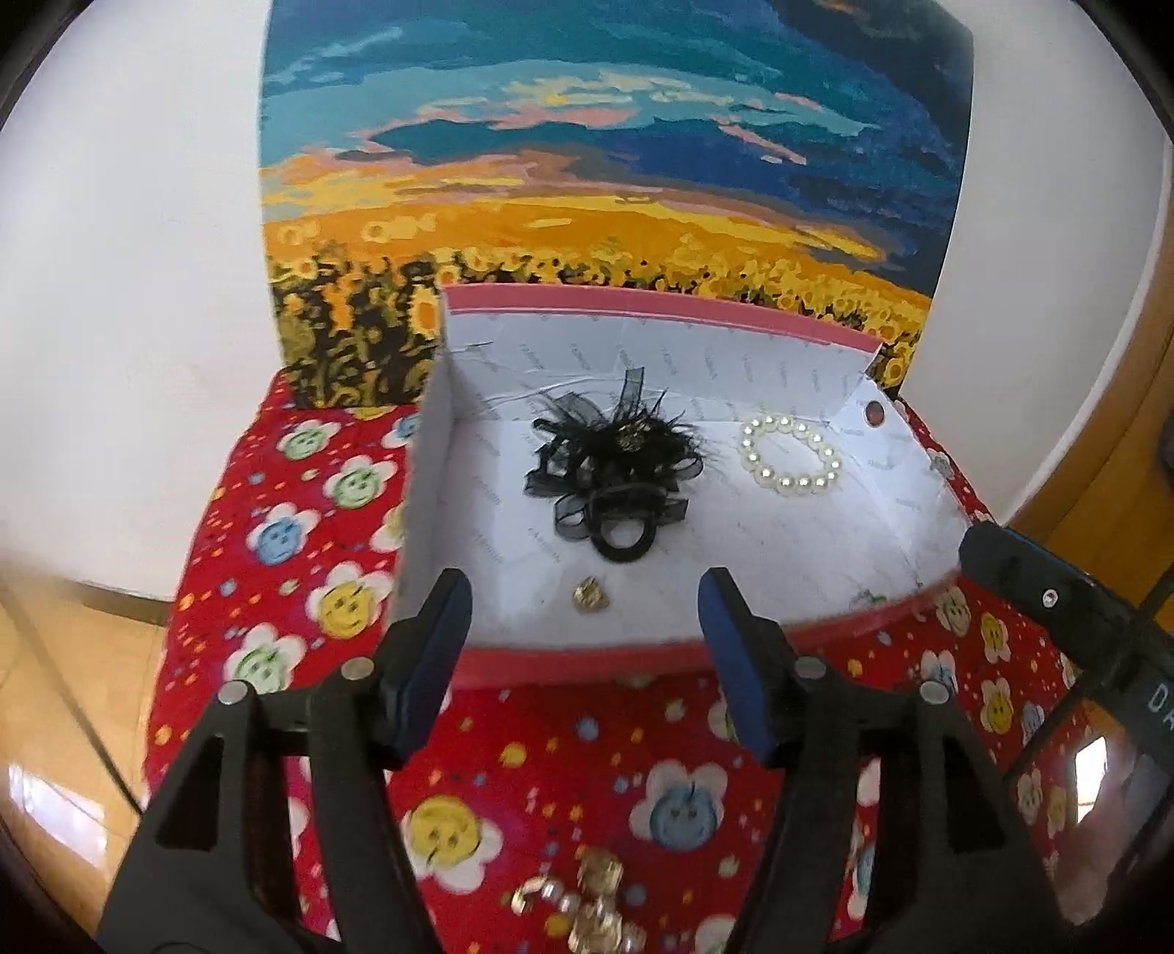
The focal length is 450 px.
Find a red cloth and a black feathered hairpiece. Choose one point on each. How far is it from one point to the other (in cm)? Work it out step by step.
Red cloth: at (527, 776), depth: about 13.5 cm
Black feathered hairpiece: at (613, 468), depth: about 20.0 cm
Gap in the image plane: about 11.7 cm
Depth gap = 20.0 - 13.5 = 6.5 cm
Straight-line distance = sqrt(gap in the image plane^2 + depth gap^2) = sqrt(11.7^2 + 6.5^2) = 13.4 cm
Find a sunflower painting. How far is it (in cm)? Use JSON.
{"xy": [764, 153], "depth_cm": 20.3}
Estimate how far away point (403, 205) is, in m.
0.20
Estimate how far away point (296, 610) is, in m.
0.17
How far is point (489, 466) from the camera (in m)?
0.24
